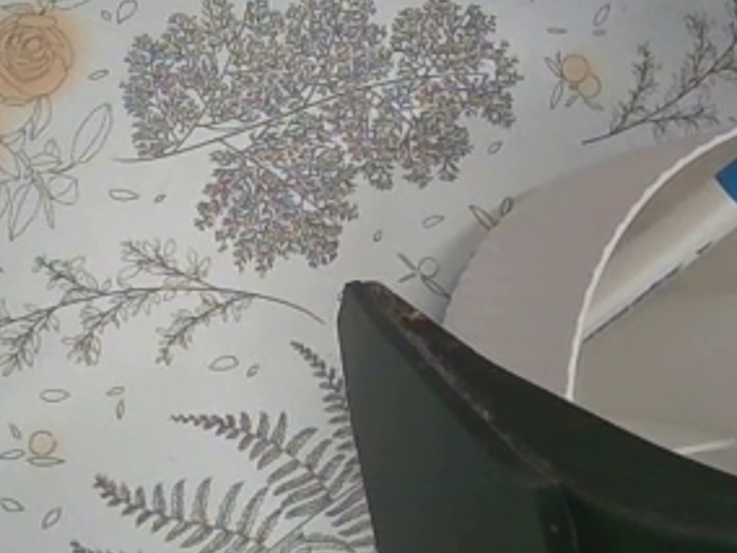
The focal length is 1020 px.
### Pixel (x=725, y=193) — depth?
It's about 26.5 cm away.

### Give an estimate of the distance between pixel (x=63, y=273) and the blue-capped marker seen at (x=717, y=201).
Roughly 17.5 cm in a straight line.

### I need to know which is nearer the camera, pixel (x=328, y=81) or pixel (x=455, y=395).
That would be pixel (x=455, y=395).

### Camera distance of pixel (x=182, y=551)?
Roughly 30.4 cm.

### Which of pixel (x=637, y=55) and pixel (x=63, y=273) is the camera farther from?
That would be pixel (x=637, y=55).

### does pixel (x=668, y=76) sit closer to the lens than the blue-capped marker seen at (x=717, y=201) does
no

